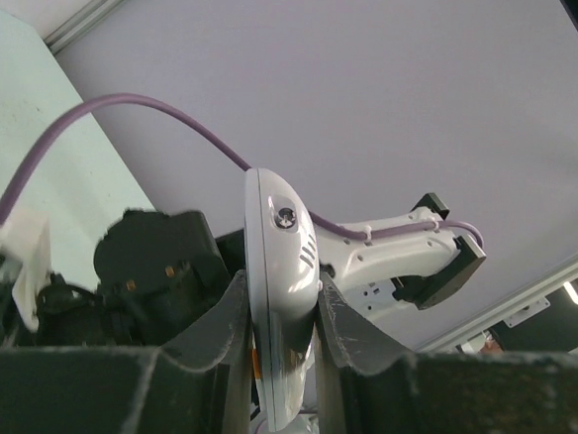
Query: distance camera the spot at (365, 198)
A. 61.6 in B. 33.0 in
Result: B
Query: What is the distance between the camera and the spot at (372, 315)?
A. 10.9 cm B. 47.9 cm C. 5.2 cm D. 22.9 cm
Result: B
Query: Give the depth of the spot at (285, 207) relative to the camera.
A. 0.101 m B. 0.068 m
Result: A
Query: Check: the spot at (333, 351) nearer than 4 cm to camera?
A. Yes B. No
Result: B
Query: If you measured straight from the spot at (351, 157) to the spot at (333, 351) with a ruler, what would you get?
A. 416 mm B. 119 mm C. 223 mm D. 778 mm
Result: D
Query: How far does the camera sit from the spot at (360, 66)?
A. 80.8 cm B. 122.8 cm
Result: A
